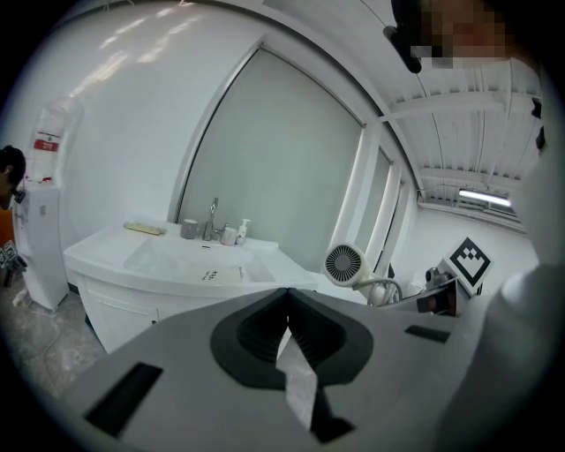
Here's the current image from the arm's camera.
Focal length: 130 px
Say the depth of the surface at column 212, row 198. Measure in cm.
Roughly 85.7cm.
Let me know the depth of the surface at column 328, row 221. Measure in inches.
57.5in from the camera.
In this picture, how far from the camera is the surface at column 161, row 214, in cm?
I'd estimate 60.5cm.
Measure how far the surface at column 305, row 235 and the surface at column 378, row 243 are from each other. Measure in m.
That's roughly 1.576m.
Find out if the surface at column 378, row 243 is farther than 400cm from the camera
no
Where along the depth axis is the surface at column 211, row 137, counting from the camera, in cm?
76.0cm from the camera.
